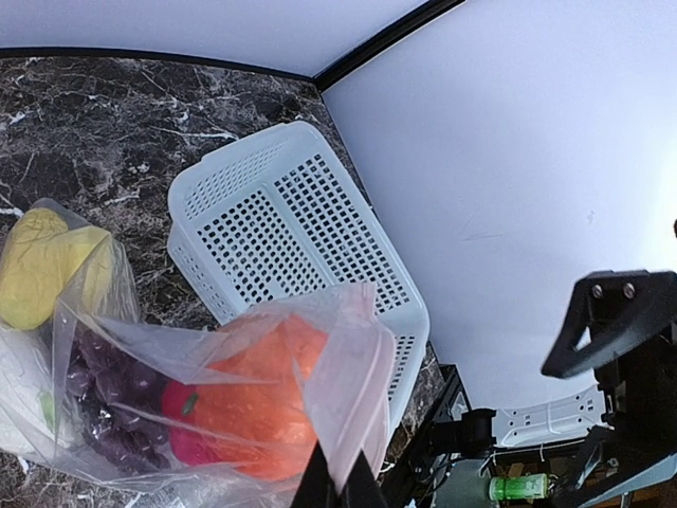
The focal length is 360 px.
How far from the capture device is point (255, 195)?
0.478 m

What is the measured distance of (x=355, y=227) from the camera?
0.495 metres

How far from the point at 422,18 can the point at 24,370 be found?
0.818 m

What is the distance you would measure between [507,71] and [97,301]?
0.734 m

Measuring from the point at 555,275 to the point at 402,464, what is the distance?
0.462 meters

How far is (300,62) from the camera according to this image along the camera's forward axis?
671 millimetres

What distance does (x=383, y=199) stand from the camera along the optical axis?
2.615 ft

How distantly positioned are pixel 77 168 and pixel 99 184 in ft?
0.099

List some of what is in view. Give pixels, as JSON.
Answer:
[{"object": "pinkish zipper", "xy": [364, 365]}]

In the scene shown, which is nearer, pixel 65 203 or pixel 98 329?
pixel 98 329

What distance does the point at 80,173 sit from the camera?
30.2cm

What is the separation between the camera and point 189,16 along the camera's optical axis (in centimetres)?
39.9

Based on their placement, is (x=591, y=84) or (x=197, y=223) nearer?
(x=197, y=223)

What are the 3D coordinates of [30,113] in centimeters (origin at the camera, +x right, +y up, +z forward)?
(-30.8, 14.6, 26.5)

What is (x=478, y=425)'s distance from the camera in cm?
52.4

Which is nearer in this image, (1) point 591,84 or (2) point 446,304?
(1) point 591,84

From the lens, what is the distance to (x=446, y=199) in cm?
71.9

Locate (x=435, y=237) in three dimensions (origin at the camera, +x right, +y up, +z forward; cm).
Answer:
(22.6, 3.8, 75.4)
